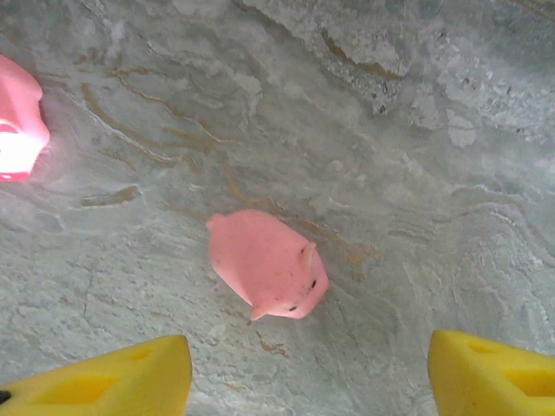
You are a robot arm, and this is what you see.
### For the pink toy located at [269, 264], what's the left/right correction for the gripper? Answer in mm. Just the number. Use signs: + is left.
+13

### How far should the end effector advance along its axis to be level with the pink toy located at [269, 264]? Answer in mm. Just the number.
36

